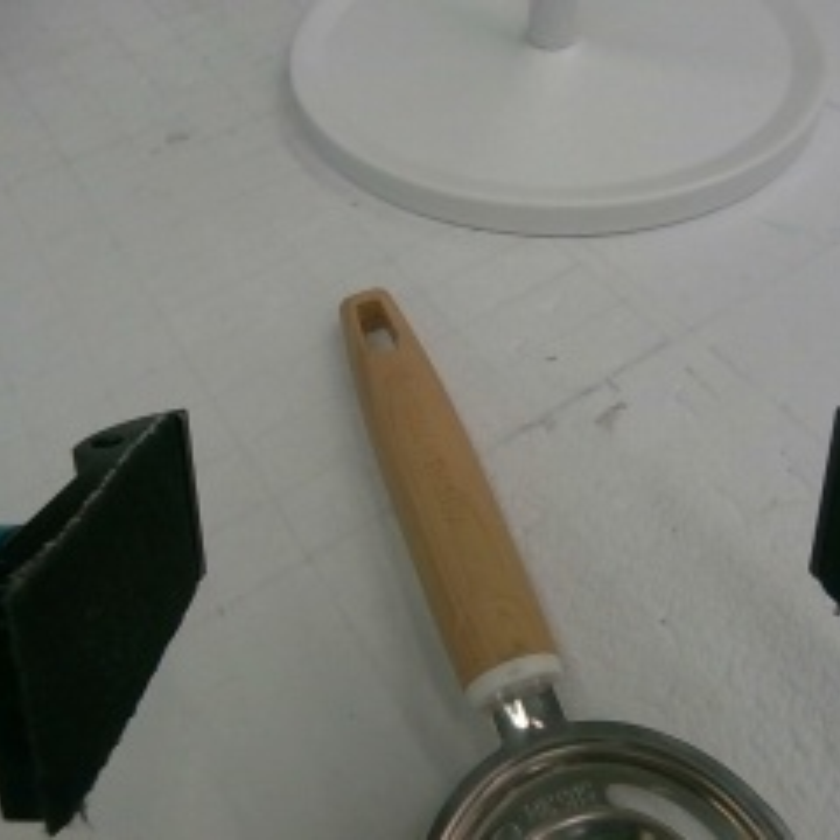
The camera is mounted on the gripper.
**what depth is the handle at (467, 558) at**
161 mm

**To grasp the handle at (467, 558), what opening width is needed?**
21 mm

